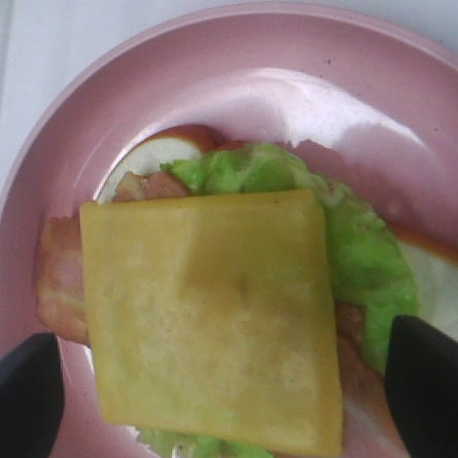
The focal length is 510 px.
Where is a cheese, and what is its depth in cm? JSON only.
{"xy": [210, 321], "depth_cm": 16.3}
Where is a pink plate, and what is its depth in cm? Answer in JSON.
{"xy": [427, 138], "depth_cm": 15.5}
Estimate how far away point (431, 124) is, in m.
0.15
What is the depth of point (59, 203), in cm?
20.1
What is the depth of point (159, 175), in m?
0.17
